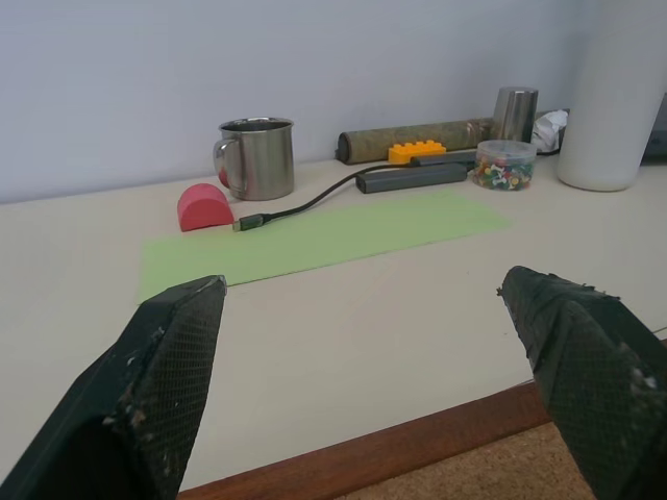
Depth order question: does the mug at pixel <254, 157> come after the spot at pixel <264, 246> going away from the camera? True or false?
Answer: true
The spot at pixel <608, 373> — depth in cm?
Answer: Looks like 6.5 centimeters.
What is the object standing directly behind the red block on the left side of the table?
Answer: It is a shiny metal mug with a handle.
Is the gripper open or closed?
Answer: Open
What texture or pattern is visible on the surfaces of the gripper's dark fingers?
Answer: A fine mesh-like texture
